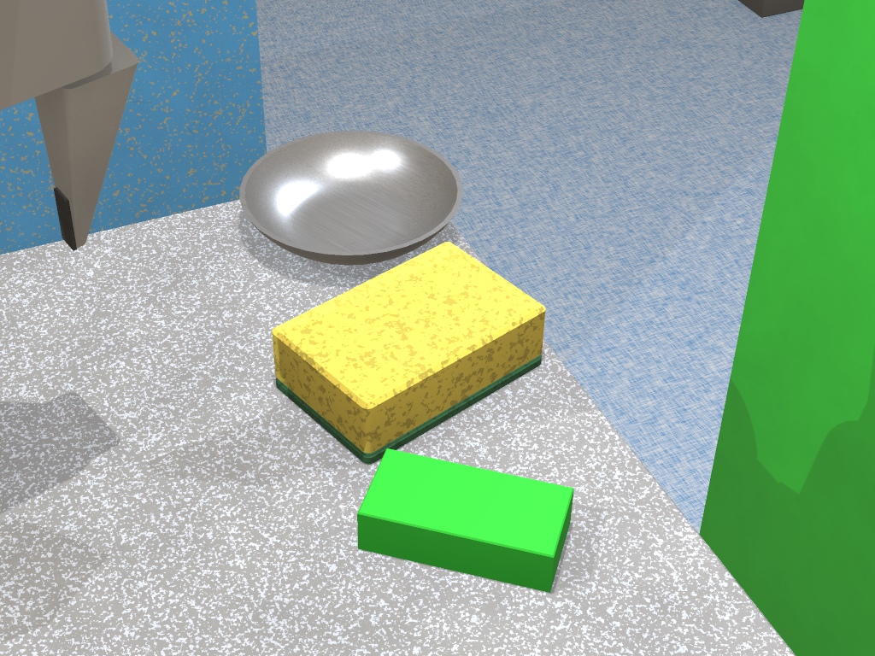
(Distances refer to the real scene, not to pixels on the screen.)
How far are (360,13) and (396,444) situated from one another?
91.24 inches

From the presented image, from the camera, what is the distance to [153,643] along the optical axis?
573 millimetres

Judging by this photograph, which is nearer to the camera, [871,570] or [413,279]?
[413,279]

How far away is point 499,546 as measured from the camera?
23.10 inches

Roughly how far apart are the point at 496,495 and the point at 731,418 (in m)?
0.592

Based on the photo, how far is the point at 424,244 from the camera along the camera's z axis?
789mm

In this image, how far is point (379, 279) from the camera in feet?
2.302

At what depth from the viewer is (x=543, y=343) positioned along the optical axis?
2.375 feet

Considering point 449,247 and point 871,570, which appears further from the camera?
point 871,570

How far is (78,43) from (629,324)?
5.507 ft

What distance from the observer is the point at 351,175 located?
2.714 feet

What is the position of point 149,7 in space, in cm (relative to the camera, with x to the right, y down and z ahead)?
(-22.0, -24.4, 107.2)

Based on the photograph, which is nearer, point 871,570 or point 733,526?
point 871,570

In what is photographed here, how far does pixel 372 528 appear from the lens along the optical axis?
1.975 feet

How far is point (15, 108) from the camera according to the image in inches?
42.36

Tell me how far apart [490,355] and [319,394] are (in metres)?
0.084

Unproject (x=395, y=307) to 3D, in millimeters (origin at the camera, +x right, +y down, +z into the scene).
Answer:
(-21, -10, 684)
